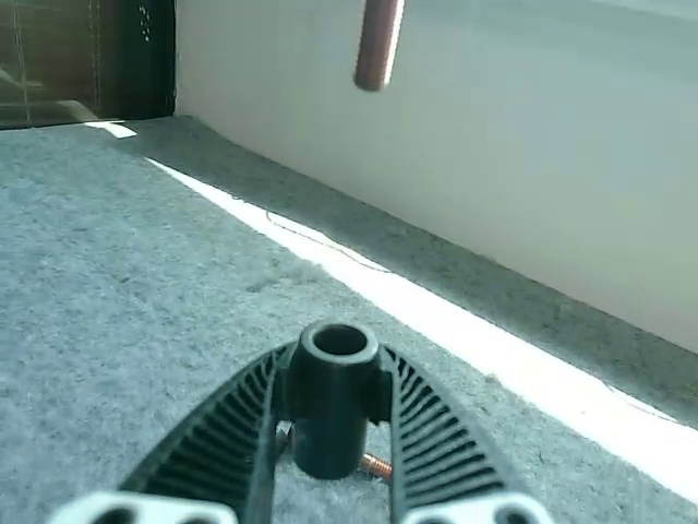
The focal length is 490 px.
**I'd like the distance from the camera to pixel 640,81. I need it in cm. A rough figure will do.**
Roughly 40 cm from the viewpoint.

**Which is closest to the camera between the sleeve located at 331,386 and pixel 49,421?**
The sleeve located at 331,386 is closest.

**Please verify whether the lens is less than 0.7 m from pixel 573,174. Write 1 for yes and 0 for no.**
1

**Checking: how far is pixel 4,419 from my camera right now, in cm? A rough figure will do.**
Pixel 4,419 sits about 25 cm away.

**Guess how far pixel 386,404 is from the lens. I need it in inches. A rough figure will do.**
About 4 in from the camera.

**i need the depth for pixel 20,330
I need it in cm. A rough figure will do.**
Estimated at 31 cm.

